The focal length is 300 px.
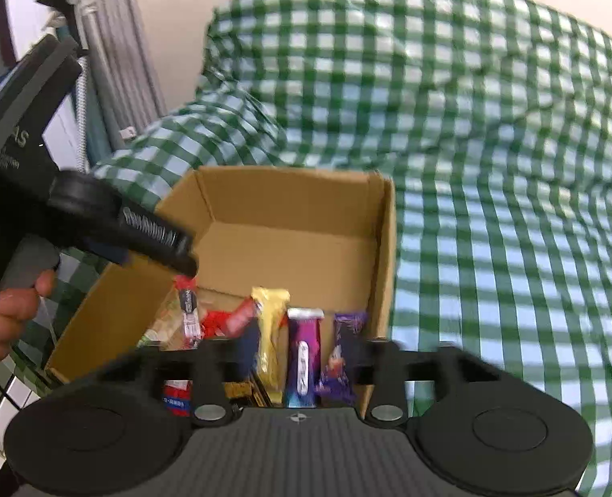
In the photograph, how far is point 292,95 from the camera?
583 millimetres

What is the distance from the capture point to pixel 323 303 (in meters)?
0.342

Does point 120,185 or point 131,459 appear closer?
point 131,459

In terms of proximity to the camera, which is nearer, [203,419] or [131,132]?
[203,419]

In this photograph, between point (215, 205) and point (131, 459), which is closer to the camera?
point (131, 459)

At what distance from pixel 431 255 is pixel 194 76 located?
34.33 inches

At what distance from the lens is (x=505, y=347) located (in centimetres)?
29.3

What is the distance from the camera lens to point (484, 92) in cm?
45.6

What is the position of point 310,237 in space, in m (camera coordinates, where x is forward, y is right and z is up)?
(0.426, 0.006, 0.015)

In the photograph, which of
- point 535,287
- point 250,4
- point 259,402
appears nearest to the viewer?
point 259,402

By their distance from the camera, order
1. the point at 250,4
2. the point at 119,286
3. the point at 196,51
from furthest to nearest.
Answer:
the point at 196,51
the point at 250,4
the point at 119,286

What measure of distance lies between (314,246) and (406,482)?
0.379m

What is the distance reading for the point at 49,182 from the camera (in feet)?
0.312

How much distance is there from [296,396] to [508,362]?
25.0 centimetres

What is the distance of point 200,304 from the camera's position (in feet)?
1.161

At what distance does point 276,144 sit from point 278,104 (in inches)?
3.61

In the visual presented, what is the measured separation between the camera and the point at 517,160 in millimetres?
492

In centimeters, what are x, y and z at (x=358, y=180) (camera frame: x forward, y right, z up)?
(35.4, 6.3, 8.3)

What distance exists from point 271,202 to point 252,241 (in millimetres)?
63

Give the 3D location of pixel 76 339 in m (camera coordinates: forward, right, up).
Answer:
(0.223, -0.226, -0.089)

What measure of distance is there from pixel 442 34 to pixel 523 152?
0.290 metres

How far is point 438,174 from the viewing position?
54.9 cm

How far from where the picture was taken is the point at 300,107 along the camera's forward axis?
1.949ft
